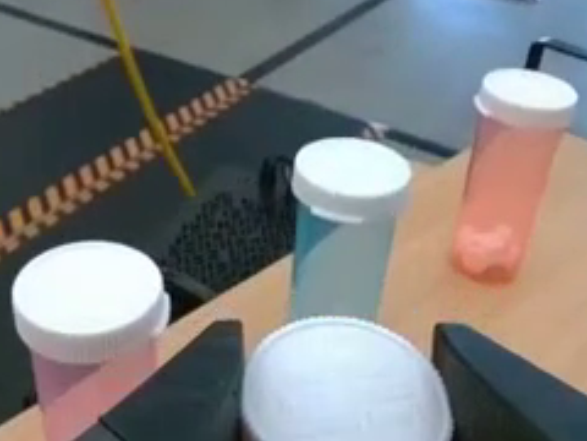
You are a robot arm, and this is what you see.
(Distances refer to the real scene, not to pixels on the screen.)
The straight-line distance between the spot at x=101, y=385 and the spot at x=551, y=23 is 3.41 metres.
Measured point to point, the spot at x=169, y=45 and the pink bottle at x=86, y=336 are 2.80 metres apart.
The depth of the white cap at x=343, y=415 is 0.09 metres.
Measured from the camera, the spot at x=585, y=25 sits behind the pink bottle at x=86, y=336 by 3.14 metres.
